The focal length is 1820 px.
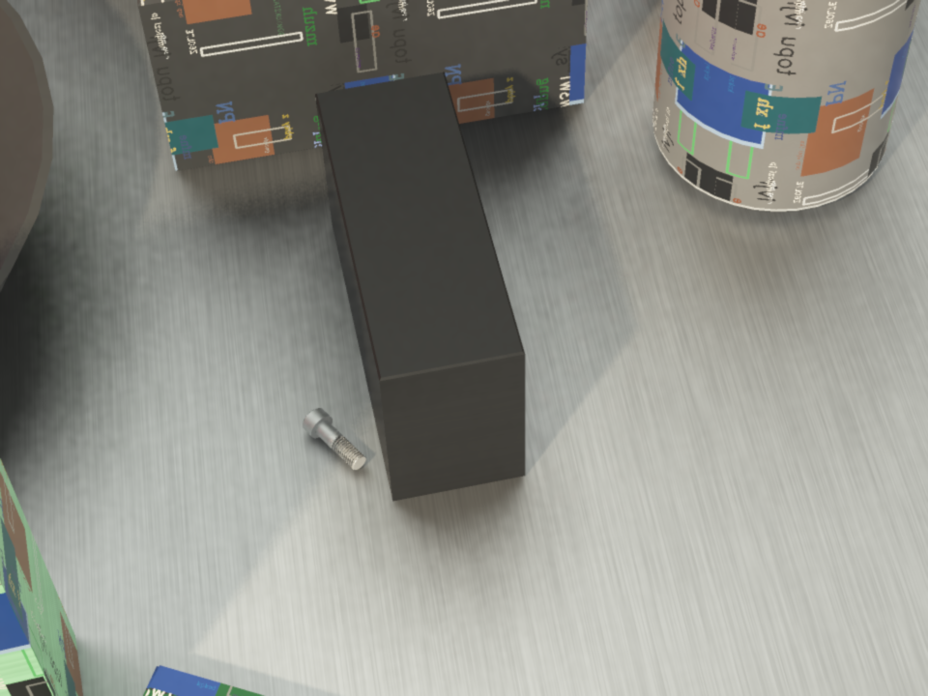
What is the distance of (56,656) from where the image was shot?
43.3 centimetres

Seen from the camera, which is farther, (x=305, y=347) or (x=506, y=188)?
(x=506, y=188)

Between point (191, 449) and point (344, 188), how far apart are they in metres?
0.087

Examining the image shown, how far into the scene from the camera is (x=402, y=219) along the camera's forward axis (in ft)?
1.595

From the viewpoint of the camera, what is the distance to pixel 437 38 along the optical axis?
0.553 metres

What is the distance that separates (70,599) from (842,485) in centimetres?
21.2

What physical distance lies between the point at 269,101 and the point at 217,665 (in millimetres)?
180

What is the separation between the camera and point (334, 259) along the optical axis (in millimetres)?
554

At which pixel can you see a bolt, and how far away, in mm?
[333,437], 508 mm

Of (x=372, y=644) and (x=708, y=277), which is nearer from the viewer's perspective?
(x=372, y=644)

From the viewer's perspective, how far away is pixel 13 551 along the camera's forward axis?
39.9 centimetres

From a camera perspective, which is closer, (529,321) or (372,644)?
(372,644)

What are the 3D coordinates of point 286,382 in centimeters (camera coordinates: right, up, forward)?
(-5.1, -1.0, 52.7)

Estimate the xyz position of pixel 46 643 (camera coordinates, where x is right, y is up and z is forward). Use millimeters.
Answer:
(-96, -68, 422)

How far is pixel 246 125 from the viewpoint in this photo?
1.858 feet

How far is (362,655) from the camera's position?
47.4 centimetres

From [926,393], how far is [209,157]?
0.231 m

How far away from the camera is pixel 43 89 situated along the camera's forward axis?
53.7cm
